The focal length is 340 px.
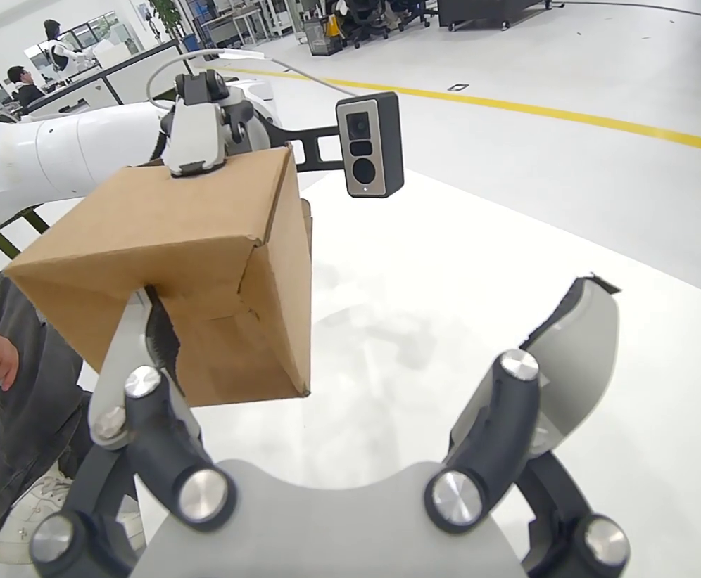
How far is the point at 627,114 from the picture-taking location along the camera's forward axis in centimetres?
154.3

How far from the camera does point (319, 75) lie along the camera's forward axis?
2.804m

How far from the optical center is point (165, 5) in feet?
11.062

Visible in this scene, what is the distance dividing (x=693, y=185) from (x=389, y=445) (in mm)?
1627

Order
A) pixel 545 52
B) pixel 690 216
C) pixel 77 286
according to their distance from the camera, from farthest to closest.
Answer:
pixel 545 52 → pixel 690 216 → pixel 77 286

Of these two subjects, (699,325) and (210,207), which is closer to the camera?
(210,207)

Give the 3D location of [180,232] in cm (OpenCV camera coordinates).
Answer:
(-5.7, -1.8, 10.7)

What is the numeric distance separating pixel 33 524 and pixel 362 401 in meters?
0.513

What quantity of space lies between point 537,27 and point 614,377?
10.759 ft

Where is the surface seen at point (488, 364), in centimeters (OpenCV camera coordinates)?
(14.2, 8.0, 35.6)

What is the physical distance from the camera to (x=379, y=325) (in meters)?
0.422

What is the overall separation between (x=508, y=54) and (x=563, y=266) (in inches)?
104.46

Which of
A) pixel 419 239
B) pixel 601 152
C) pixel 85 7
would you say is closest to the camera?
pixel 419 239

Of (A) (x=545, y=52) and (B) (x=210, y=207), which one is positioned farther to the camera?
(A) (x=545, y=52)

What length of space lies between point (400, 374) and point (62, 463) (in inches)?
22.15

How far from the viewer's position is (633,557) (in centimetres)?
23.3

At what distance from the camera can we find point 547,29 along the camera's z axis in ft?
7.789

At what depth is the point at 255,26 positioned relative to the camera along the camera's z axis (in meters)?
3.701

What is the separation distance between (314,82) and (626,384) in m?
3.012

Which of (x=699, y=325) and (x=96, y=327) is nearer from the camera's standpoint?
(x=96, y=327)

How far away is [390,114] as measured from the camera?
0.687 ft

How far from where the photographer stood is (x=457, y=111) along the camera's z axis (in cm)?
194.7

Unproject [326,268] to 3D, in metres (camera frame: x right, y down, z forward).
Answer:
(-0.041, -0.029, 0.509)
